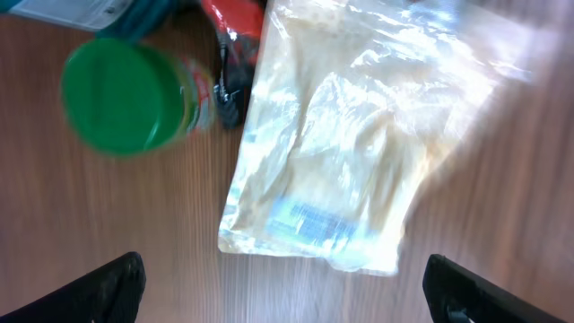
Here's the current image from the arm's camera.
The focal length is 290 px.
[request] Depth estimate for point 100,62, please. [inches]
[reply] It's about 6.0 in away.
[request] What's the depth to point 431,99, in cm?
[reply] It's roughly 21.5 cm from the lens.
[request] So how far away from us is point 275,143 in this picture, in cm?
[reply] Maybe 23.3 cm.
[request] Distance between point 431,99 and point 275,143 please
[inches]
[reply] I get 4.8 in.
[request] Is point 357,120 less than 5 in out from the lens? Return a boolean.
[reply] False
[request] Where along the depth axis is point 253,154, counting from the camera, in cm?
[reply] Maybe 23.5 cm.
